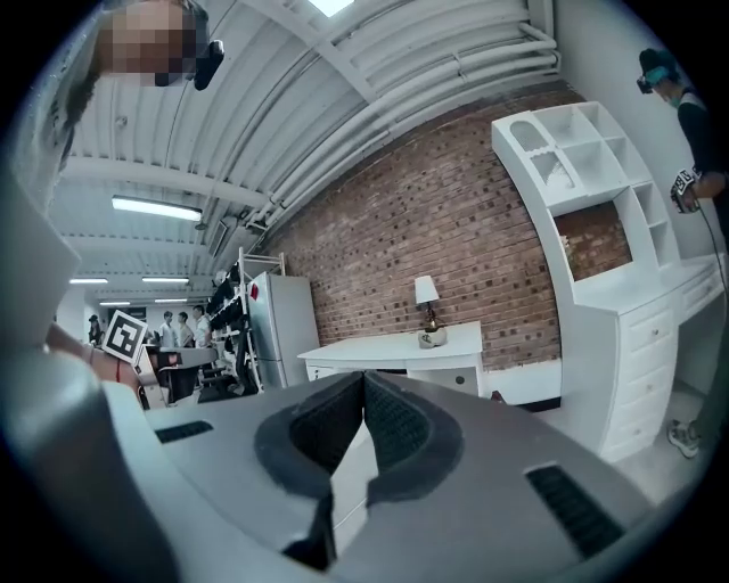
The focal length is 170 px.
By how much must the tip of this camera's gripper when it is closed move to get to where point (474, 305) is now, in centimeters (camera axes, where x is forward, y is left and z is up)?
(94.6, -75.5, -5.6)

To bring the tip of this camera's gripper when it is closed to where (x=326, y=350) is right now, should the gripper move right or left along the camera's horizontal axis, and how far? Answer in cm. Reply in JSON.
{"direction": "left", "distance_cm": 28.6}

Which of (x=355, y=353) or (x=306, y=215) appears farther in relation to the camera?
(x=306, y=215)

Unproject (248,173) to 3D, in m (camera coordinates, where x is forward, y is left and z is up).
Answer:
(1.651, 1.431, 1.440)

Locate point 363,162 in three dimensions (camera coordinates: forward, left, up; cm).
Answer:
(154.3, 0.5, 132.2)

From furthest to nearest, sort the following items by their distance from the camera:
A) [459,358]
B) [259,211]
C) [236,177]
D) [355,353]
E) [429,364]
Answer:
[259,211] → [236,177] → [355,353] → [429,364] → [459,358]

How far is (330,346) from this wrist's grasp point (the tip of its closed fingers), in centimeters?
135.2

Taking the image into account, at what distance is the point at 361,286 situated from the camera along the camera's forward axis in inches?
61.83

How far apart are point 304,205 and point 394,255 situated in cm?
149.6

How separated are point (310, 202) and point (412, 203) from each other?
1.365 m

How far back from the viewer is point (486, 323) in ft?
3.295

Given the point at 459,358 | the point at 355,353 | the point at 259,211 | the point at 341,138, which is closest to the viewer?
the point at 459,358

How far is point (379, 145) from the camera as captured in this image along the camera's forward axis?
1423 millimetres

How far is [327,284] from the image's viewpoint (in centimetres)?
182.1

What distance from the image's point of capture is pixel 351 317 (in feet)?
5.392

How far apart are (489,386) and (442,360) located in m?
0.723

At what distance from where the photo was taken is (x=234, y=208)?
211.9 cm

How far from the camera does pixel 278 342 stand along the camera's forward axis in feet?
4.630

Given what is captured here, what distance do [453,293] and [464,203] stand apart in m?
0.661

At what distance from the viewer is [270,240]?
2.591 metres

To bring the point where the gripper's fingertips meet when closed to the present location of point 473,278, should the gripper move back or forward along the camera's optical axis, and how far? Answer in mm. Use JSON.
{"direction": "forward", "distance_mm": 951}

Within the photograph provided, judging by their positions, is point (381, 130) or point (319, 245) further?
point (319, 245)

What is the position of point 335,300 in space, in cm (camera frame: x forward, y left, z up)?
(175.8, 30.0, -10.7)

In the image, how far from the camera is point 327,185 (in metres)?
1.836

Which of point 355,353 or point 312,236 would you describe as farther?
point 312,236

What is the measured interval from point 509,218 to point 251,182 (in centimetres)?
276.4

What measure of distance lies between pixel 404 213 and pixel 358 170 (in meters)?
0.782
